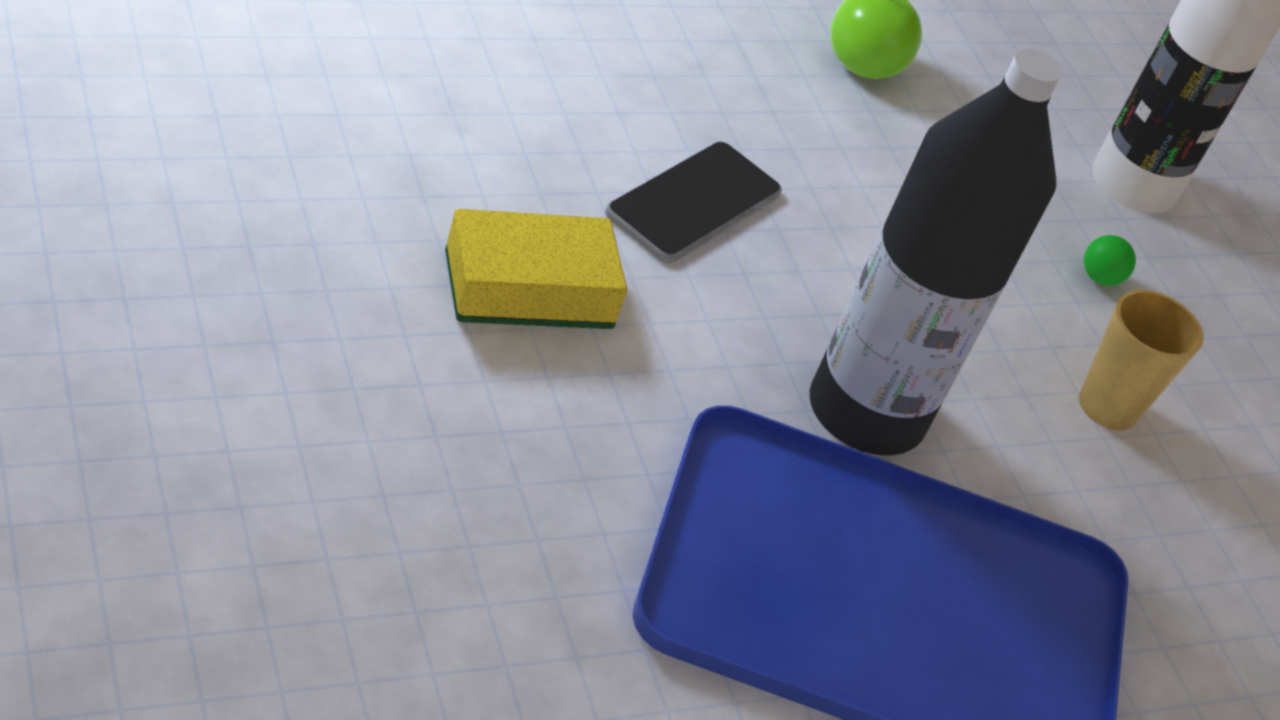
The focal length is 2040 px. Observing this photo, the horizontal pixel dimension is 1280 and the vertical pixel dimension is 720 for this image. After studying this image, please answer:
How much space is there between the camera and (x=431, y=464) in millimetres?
1299

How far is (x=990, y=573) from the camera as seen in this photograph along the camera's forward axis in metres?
1.352

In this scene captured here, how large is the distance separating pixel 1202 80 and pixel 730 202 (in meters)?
0.382

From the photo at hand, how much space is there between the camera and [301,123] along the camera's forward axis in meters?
1.490

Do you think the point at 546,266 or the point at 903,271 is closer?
the point at 903,271

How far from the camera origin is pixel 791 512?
1.344 meters

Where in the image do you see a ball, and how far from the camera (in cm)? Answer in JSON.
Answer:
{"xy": [1109, 260], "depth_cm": 156.8}

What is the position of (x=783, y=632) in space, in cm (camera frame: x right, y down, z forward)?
(9.0, 17.0, 127.3)

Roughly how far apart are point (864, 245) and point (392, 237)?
0.367 m

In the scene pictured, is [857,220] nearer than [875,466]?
No

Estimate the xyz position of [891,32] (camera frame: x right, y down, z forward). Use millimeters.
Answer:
(204, -266, 1656)

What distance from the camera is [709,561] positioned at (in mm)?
1298

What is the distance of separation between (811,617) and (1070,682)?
0.569 ft

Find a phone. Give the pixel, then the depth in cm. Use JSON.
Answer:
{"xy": [693, 201], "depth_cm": 152.8}

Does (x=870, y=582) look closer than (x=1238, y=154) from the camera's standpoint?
Yes

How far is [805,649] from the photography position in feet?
4.161

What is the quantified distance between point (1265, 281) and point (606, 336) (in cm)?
58.2

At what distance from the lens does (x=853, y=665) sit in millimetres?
1269

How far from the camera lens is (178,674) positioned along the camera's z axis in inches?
45.14
